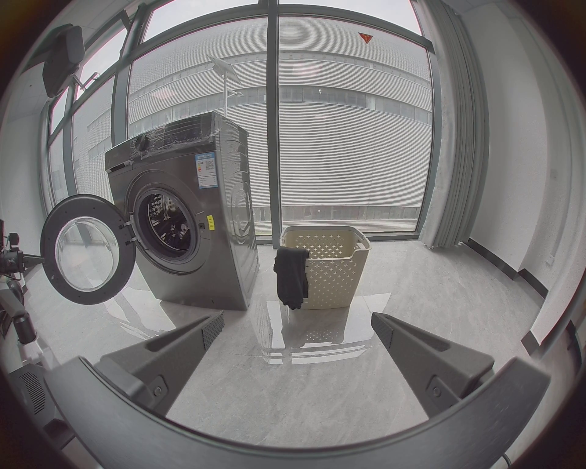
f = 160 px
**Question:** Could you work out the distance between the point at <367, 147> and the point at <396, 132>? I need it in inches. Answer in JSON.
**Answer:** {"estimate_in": 12.2}

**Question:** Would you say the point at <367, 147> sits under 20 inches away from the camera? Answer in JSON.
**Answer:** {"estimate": false}

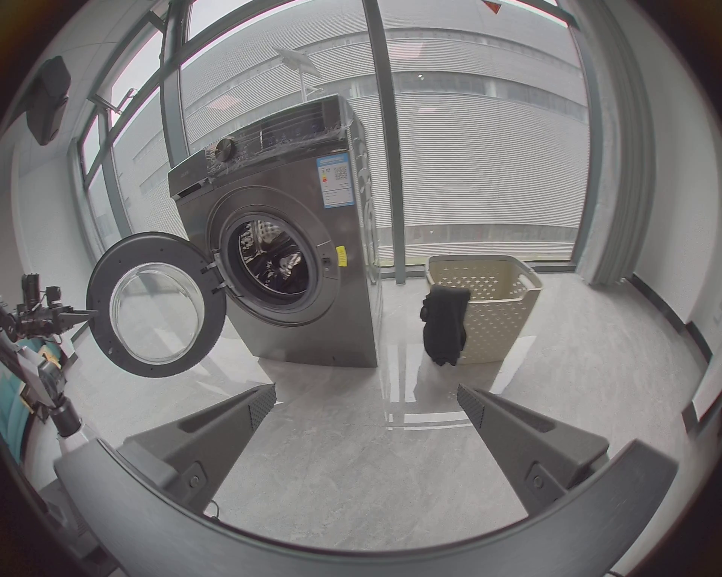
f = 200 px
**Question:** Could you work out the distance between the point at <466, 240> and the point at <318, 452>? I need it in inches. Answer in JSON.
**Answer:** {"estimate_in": 53.2}

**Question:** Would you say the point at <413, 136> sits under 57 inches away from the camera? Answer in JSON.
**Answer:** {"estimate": true}

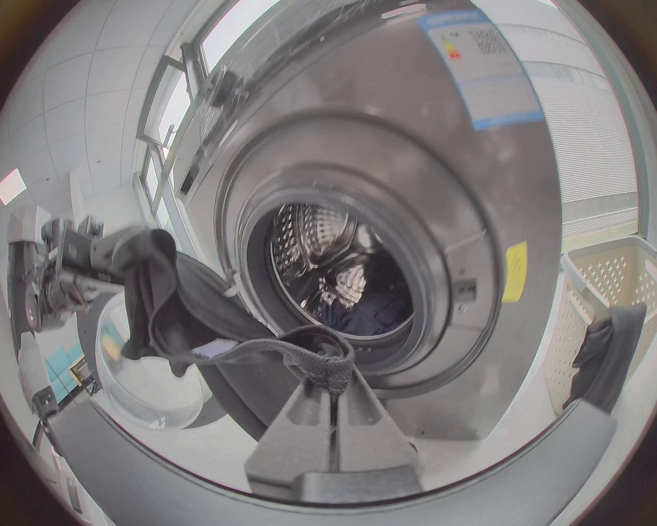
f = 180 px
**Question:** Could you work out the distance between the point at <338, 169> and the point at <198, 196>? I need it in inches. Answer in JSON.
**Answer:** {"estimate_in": 11.6}

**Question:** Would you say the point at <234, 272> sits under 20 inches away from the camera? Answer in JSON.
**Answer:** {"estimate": true}

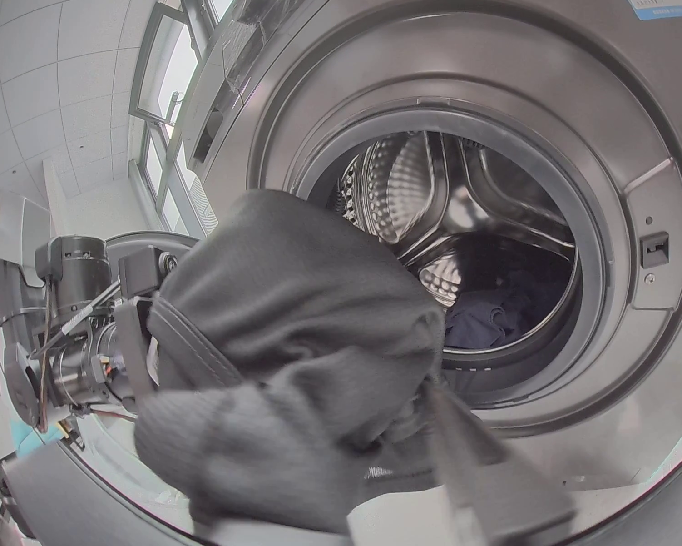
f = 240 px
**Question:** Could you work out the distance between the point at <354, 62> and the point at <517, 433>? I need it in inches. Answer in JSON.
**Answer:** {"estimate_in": 16.4}

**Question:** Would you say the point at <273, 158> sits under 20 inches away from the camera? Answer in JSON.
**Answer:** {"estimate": true}

